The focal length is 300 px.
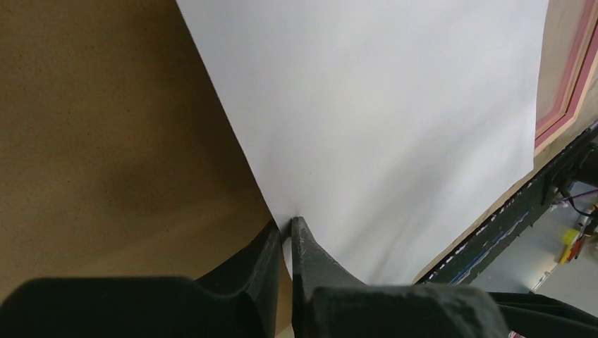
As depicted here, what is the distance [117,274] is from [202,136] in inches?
3.03

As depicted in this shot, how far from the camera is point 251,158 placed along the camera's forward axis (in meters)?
0.137

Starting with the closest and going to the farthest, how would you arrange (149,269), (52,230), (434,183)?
1. (52,230)
2. (149,269)
3. (434,183)

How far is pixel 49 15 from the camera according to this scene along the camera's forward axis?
0.092m

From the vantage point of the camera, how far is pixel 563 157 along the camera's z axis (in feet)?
1.528

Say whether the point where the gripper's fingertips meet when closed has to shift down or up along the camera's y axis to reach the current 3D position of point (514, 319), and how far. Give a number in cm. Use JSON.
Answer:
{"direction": "down", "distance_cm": 5.9}

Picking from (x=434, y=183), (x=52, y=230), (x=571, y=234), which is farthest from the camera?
(x=571, y=234)

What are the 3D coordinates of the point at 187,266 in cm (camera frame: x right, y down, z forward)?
(-6.2, 5.1, 16.1)

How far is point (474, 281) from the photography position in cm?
47.6

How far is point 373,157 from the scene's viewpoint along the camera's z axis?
187mm

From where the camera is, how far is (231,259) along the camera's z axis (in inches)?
3.59

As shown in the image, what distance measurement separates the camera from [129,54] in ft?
0.352

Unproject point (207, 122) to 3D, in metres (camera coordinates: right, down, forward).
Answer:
(-0.042, -0.022, 0.134)

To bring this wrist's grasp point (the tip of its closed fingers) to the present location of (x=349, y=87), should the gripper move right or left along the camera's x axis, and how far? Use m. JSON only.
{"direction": "right", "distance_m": 0.032}

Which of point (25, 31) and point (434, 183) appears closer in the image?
point (25, 31)

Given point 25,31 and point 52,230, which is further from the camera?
point 52,230

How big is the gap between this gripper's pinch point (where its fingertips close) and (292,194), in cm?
1.6

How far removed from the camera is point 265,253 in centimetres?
9.5

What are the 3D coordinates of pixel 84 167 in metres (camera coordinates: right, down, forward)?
(-0.084, -0.002, 0.115)

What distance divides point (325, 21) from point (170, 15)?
0.065m

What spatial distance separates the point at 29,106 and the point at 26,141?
0.012 metres

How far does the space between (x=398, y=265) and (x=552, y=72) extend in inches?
10.50

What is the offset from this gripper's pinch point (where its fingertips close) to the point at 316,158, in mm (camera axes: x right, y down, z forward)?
(15, -32, 13)

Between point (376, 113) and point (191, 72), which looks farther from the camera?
point (376, 113)

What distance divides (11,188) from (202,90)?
0.075m

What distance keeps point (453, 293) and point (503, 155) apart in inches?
13.12

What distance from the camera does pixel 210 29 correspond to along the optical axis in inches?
4.34
